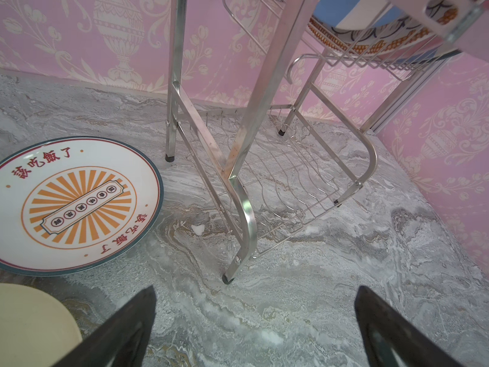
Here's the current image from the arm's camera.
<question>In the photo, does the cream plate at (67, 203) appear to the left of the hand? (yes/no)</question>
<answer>Yes</answer>
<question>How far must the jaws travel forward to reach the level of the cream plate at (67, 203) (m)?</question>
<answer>0.17 meters in the pointing direction.</answer>
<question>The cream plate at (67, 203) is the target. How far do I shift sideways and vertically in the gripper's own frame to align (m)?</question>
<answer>It's 0.26 meters to the left and 0.06 meters down in the gripper's frame.</answer>
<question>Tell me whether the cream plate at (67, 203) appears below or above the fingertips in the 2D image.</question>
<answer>In the 2D image, the cream plate at (67, 203) is above the fingertips.</answer>
